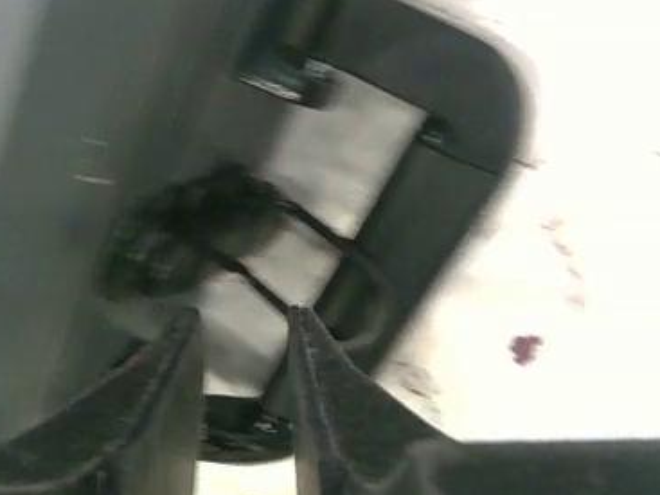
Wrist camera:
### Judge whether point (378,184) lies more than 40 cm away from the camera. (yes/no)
no

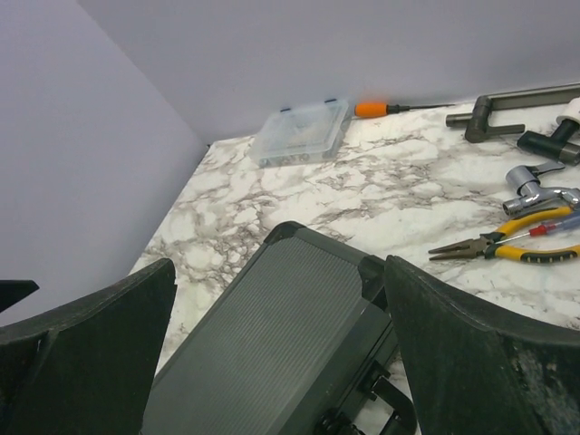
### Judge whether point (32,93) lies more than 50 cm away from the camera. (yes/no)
yes

